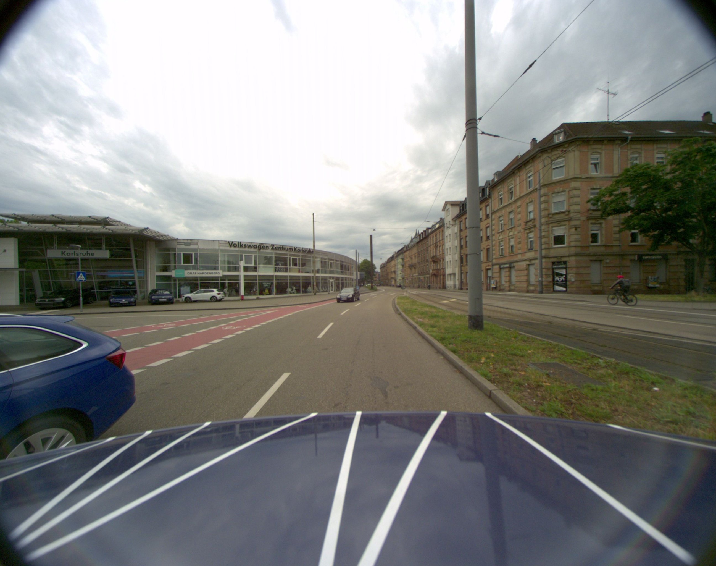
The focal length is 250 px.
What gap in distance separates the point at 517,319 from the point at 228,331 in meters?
12.0

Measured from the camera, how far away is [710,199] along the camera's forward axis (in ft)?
57.2

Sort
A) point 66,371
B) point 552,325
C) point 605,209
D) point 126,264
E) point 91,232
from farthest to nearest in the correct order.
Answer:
1. point 126,264
2. point 91,232
3. point 605,209
4. point 552,325
5. point 66,371

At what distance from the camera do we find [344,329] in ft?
31.5

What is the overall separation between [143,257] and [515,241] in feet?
145

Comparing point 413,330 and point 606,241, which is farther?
point 606,241

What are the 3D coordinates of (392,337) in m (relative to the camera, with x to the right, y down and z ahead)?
(1.00, 1.59, 7.71)

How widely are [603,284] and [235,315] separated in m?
33.6

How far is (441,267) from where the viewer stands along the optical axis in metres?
61.2

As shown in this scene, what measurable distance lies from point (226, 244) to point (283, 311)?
60.1 feet

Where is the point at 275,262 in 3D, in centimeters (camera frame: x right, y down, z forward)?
(-1144, -319, 3417)

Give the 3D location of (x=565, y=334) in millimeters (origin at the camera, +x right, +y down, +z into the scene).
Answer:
(6190, 1465, 7540)

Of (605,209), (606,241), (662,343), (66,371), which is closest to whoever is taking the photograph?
(66,371)

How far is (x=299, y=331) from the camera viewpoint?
944cm

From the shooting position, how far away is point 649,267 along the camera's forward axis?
82.8 ft

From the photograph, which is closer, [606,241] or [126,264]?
[606,241]

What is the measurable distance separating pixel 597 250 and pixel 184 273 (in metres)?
44.1

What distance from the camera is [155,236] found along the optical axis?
2607 cm

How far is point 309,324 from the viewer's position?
36.0 ft

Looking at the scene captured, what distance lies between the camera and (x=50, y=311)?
20.6 m

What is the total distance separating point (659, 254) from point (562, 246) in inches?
369

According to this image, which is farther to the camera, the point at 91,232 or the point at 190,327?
the point at 91,232

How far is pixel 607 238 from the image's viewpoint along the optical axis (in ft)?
82.1
